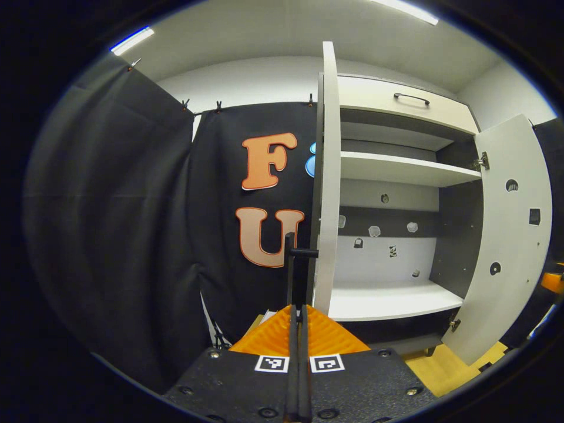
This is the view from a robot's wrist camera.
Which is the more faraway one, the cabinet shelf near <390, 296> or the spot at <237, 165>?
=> the spot at <237, 165>
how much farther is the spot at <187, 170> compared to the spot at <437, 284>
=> about 0.356 m
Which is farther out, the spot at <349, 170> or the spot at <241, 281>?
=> the spot at <241, 281>
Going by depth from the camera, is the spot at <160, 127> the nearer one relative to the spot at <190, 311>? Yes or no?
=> yes
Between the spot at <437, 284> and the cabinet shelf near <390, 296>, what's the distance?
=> about 0.250 m
